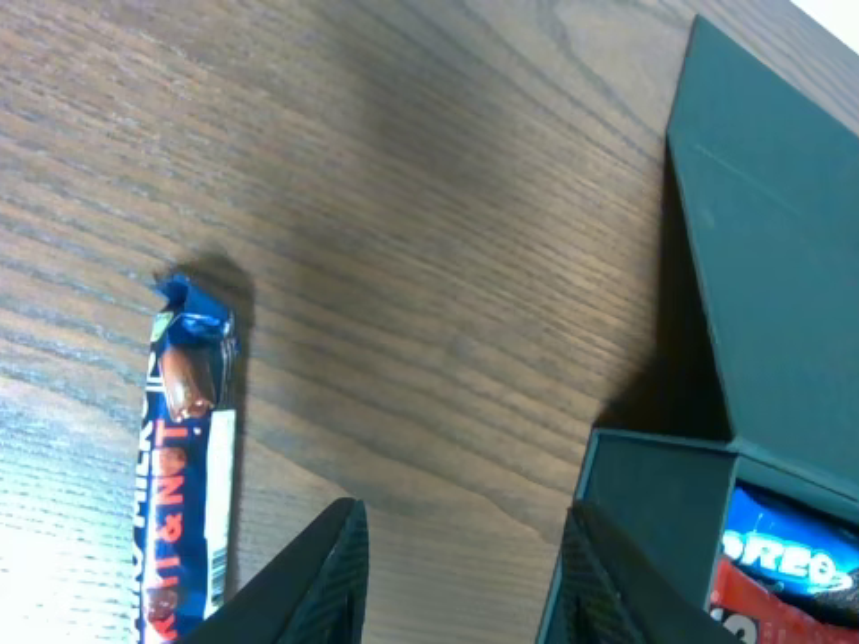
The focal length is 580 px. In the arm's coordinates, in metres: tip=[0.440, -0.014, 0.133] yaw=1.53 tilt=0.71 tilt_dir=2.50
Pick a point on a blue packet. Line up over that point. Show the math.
Blue packet: pixel (183, 471)
Going straight down, the gripper lands at: (297, 446)
Offset right in the picture: about -0.039 m
Offset up in the picture: about -0.005 m
Picture right, in the arm's axes = (cos(yaw), sin(yaw)) = (cos(1.53), sin(1.53)) = (0.041, 0.999)
Picture up, in the arm's axes = (-sin(yaw), cos(yaw)) = (-0.999, 0.041)
Move = offset right * picture right + offset up * picture up = -0.039 * (0.041, 0.999) + (-0.005) * (-0.999, 0.041) = (0.003, -0.039) m
Target = tip + move = (0.440, -0.014) + (0.003, -0.039) = (0.443, -0.053) m
Distance to move = sqrt(0.003^2 + (-0.039)^2) = 0.039 m
Lined up to begin with (within 0.02 m)? 0.039 >= 0.02, so no
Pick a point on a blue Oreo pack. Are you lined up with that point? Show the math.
Blue Oreo pack: pixel (847, 575)
Going straight down, the gripper lands at: (297, 446)
Offset right in the picture: about 0.253 m
Offset up in the picture: about -0.067 m
Picture right, in the arm's axes = (cos(yaw), sin(yaw)) = (cos(1.53), sin(1.53)) = (0.041, 0.999)
Picture up, in the arm's axes = (-sin(yaw), cos(yaw)) = (-0.999, 0.041)
Move = offset right * picture right + offset up * picture up = 0.253 * (0.041, 0.999) + (-0.067) * (-0.999, 0.041) = (0.077, 0.250) m
Target = tip + move = (0.440, -0.014) + (0.077, 0.250) = (0.517, 0.236) m
Distance to move = sqrt(0.077^2 + 0.250^2) = 0.262 m
Lined up (within 0.02 m)? 0.262 >= 0.02, so no
